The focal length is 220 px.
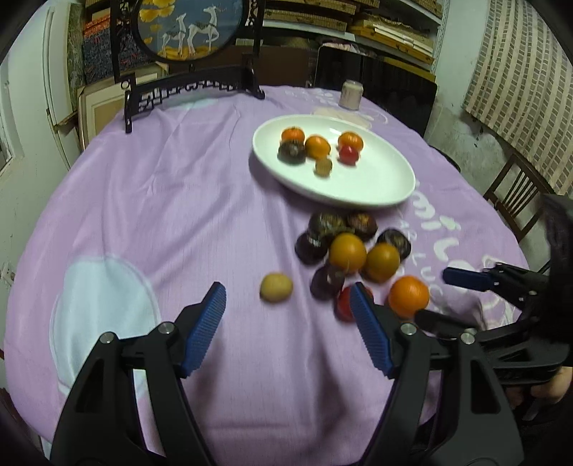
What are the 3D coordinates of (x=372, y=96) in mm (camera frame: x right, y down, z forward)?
(557, -839, 1156)

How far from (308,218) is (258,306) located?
0.115 metres

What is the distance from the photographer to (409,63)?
3.587 feet

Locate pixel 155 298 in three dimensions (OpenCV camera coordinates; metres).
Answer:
(-0.110, 0.059, 0.155)

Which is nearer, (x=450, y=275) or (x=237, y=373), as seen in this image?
(x=237, y=373)

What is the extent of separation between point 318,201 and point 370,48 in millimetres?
1520

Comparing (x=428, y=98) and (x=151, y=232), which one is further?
(x=428, y=98)

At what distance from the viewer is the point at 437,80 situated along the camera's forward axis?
44.88 inches

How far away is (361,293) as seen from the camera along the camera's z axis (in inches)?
4.09

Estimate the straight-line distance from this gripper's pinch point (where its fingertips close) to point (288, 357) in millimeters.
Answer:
63

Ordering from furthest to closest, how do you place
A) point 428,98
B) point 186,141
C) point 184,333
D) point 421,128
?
1. point 421,128
2. point 428,98
3. point 186,141
4. point 184,333

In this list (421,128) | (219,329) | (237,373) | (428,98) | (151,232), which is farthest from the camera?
(421,128)

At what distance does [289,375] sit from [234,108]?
0.533 m

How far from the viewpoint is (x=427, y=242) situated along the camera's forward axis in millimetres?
249

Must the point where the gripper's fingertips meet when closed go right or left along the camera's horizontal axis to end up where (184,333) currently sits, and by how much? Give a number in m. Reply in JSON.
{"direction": "left", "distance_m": 0.039}

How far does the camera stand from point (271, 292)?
0.546 ft

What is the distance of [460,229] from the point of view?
274mm

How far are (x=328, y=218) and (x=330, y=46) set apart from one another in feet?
4.023

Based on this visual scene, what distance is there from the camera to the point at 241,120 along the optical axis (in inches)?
16.25

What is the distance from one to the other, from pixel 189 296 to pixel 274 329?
2.98 inches

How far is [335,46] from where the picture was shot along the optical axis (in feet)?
3.244

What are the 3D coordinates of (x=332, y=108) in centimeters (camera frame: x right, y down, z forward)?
(13.1, -33.6, 54.9)

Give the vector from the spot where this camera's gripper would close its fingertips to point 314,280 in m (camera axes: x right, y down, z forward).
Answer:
(0.024, 0.009, 0.047)

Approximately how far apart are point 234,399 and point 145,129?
50.4cm

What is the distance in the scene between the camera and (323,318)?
0.559 ft

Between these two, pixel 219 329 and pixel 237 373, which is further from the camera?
pixel 219 329

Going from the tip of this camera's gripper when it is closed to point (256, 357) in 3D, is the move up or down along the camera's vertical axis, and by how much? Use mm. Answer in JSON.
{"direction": "down", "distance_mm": 61}
